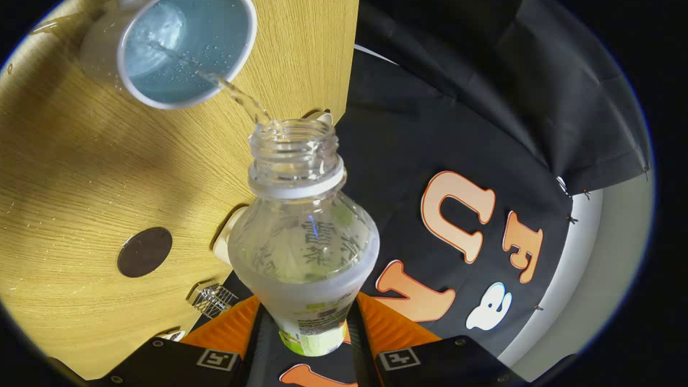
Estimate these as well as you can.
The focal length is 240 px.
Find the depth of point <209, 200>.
336 millimeters, roughly.
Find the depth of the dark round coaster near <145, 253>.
247 millimeters, roughly.
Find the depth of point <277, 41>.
244 millimeters, roughly.
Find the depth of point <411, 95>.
870 millimeters, roughly.
